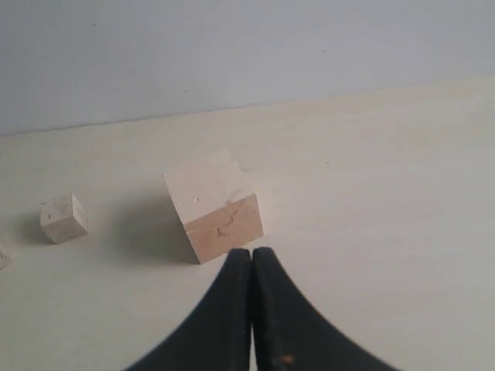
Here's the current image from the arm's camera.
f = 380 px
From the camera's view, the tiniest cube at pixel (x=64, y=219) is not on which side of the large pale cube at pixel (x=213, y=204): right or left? right
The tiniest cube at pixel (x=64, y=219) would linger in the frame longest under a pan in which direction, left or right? left
